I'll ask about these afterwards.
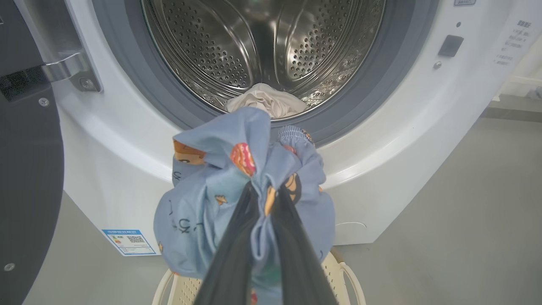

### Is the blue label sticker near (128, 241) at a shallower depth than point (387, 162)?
no

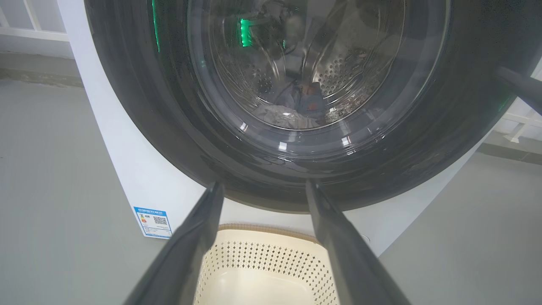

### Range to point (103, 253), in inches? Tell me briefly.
Estimated at 17.6 inches.

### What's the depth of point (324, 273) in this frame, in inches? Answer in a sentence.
That's 16.3 inches.

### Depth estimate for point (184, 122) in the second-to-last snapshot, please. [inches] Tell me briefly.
Maybe 9.7 inches.

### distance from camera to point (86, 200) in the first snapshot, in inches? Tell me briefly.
Roughly 11.6 inches from the viewpoint.

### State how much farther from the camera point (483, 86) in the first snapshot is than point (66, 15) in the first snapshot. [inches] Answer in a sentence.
It's 3.1 inches deeper.

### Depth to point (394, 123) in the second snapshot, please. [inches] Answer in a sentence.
The camera is 11.4 inches from point (394, 123) in the second snapshot.

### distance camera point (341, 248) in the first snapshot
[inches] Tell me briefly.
19.5 inches, roughly.

